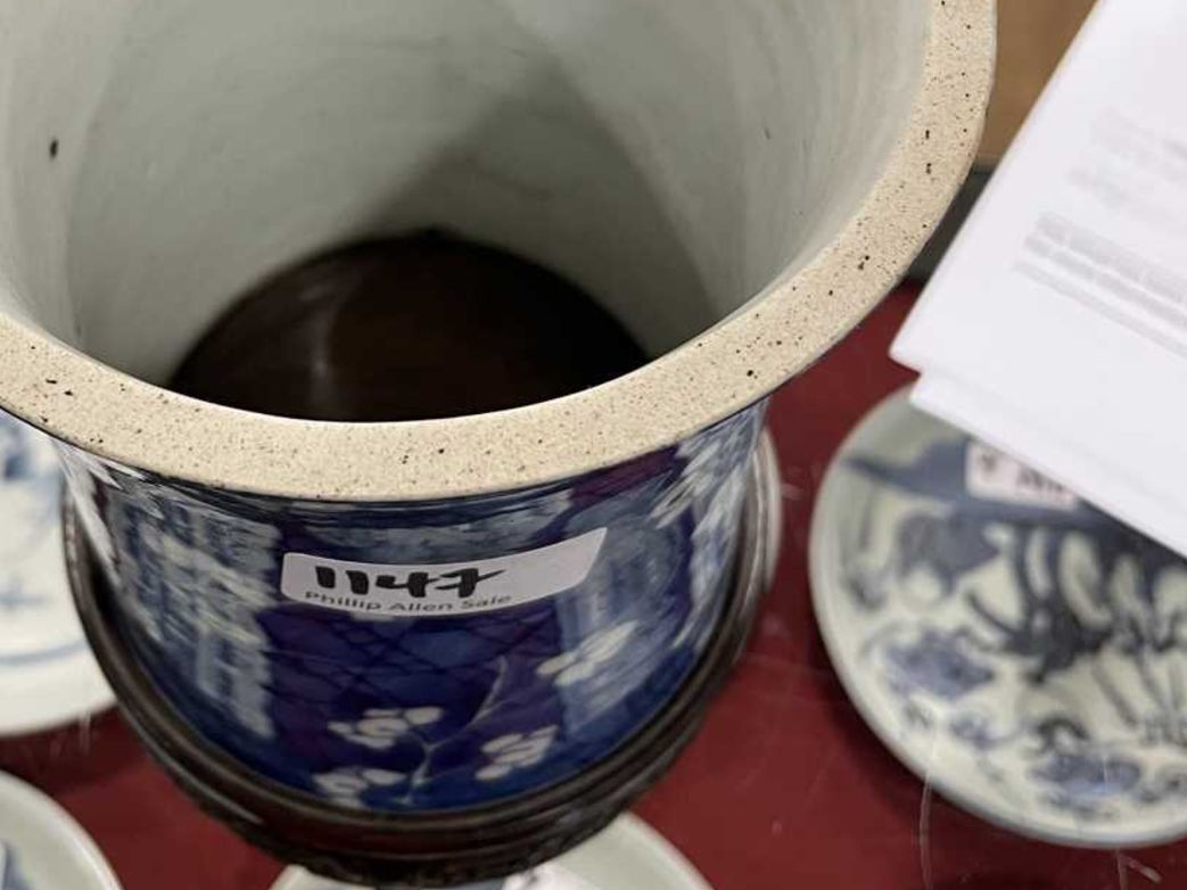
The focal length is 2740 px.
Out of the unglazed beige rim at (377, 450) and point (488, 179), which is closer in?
The unglazed beige rim at (377, 450).
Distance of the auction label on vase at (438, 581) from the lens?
313 mm.
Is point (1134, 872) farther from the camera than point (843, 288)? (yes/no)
Yes.
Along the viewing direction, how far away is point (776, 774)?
458 mm.
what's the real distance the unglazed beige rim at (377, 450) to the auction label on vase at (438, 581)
28 mm.
